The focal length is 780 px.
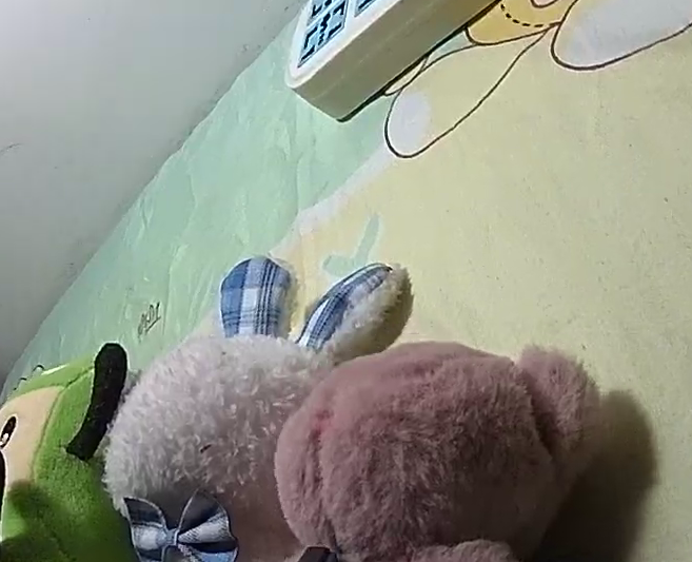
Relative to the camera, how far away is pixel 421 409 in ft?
0.445

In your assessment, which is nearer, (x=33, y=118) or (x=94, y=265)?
(x=33, y=118)

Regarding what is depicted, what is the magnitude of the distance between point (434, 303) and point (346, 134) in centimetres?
14.5

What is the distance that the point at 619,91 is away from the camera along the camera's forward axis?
228 mm

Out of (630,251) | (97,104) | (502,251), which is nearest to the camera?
(630,251)

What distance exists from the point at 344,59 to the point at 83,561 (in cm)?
24.0

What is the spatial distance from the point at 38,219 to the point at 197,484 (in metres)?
0.536

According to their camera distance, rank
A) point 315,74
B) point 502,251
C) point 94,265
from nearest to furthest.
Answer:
point 502,251 → point 315,74 → point 94,265

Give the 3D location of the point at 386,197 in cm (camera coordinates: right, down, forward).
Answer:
(1.5, -3.3, 31.0)

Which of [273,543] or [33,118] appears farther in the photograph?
[33,118]

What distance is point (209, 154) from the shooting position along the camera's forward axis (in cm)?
54.0

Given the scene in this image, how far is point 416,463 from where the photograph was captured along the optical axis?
5.20 inches

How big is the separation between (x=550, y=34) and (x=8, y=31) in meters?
0.446

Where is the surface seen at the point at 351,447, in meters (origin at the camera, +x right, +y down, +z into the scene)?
(0.001, 0.029, 0.138)

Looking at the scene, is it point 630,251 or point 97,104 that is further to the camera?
point 97,104

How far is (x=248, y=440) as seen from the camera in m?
0.205

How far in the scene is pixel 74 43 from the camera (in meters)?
0.562

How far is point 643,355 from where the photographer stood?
0.576 feet

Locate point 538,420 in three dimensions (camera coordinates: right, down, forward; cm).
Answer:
(3.5, 2.5, 13.9)

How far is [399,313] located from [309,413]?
0.381ft

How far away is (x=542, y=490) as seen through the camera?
5.39 inches

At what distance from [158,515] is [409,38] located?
22.8 centimetres

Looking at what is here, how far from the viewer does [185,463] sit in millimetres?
206
